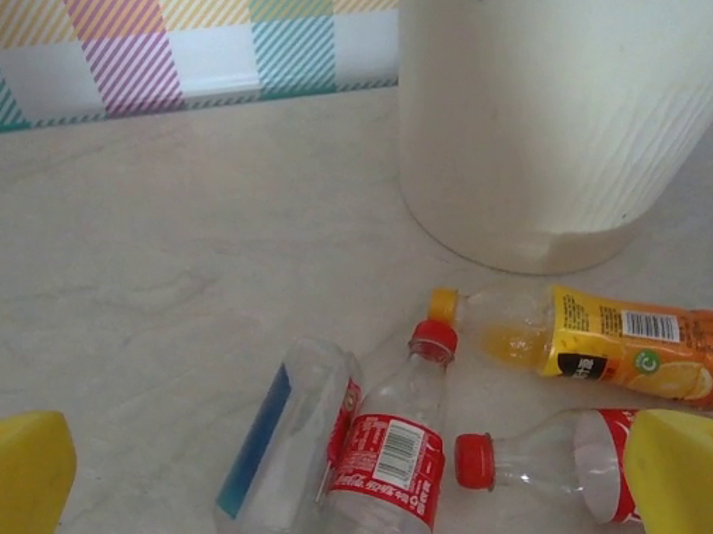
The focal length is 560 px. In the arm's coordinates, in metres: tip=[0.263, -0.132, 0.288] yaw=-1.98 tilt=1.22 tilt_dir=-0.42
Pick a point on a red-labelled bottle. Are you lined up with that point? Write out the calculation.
Red-labelled bottle: at (388, 447)
Going straight down, the gripper lands: below the picture
Gap right in the picture ≈ 0.026 m
Gap up in the picture ≈ 0.083 m
Picture right, in the arm's axes = (cos(yaw), sin(yaw)) = (cos(-1.98), sin(-1.98)) = (-0.398, -0.917)
Picture up, in the arm's axes = (-sin(yaw), cos(yaw)) = (0.917, -0.398)
Move = gap right × picture right + gap up × picture up = 0.026 × (-0.398, -0.917) + 0.083 × (0.917, -0.398) = (0.066, -0.057) m
New position = tip + move = (0.263, -0.132) + (0.066, -0.057) = (0.329, -0.189) m
Length of the move = √(0.066² + (-0.057)²) = 0.087 m
Lined up (within 0.02 m)? 0.087 ≥ 0.02, so no
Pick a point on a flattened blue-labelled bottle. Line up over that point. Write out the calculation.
Flattened blue-labelled bottle: at (279, 434)
Going straight down, the gripper lands: below the picture
Gap right in the picture ≈ -0.035 m
Gap up in the picture ≈ 0.098 m
Picture right, in the arm's axes = (cos(yaw), sin(yaw)) = (cos(-1.98), sin(-1.98)) = (-0.398, -0.917)
Picture up, in the arm's axes = (-sin(yaw), cos(yaw)) = (0.917, -0.398)
Move = gap right × picture right + gap up × picture up = -0.035 × (-0.398, -0.917) + 0.098 × (0.917, -0.398) = (0.104, -0.007) m
New position = tip + move = (0.263, -0.132) + (0.104, -0.007) = (0.367, -0.139) m
Length of the move = √(0.104² + (-0.007)²) = 0.104 m
Lined up before the move (within 0.02 m)? 0.104 ≥ 0.02, so no
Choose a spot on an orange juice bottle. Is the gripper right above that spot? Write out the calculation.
Orange juice bottle: at (605, 350)
Going straight down, the gripper lands: below the picture
Gap right in the picture ≈ 0.168 m
Gap up in the picture ≈ 0.148 m
Picture right, in the arm's axes = (cos(yaw), sin(yaw)) = (cos(-1.98), sin(-1.98)) = (-0.398, -0.917)
Picture up, in the arm's axes = (-sin(yaw), cos(yaw)) = (0.917, -0.398)
Move = gap right × picture right + gap up × picture up = 0.168 × (-0.398, -0.917) + 0.148 × (0.917, -0.398) = (0.069, -0.213) m
New position = tip + move = (0.263, -0.132) + (0.069, -0.213) = (0.332, -0.345) m
Length of the move = √(0.069² + (-0.213)²) = 0.224 m
Lined up (within 0.02 m)? 0.224 ≥ 0.02, so no
